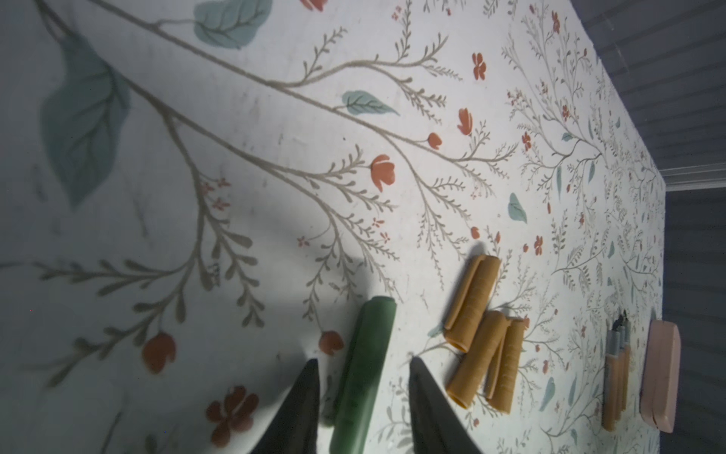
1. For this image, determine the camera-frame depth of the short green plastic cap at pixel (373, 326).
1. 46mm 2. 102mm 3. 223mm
2.
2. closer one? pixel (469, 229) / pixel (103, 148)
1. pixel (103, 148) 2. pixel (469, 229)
1.
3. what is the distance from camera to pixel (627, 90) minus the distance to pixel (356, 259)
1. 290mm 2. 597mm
1.
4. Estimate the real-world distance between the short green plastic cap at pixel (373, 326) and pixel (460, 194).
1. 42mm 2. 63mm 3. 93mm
3.
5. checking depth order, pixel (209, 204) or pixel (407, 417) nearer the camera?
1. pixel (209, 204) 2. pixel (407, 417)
1.
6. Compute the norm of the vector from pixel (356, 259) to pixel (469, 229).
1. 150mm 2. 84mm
2.
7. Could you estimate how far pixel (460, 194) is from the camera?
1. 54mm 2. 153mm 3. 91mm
2.
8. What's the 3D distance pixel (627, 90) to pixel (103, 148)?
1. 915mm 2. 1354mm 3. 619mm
3.
